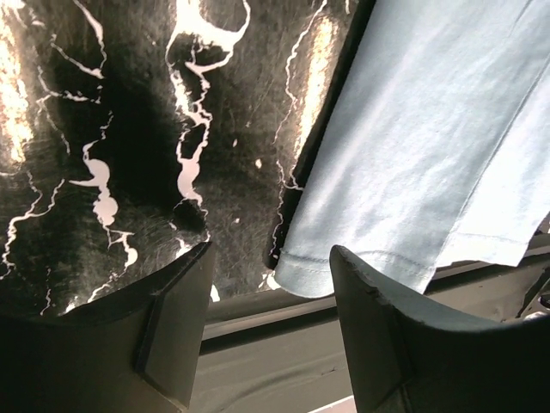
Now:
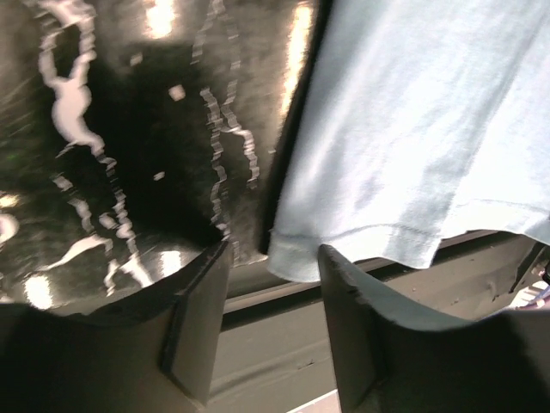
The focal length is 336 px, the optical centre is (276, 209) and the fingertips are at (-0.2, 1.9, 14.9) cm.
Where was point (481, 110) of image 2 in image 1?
[475, 159]
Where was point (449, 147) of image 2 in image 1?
[444, 189]
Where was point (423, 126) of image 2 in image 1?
[421, 168]
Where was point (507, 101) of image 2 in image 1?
[500, 153]
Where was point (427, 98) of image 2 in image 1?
[426, 145]
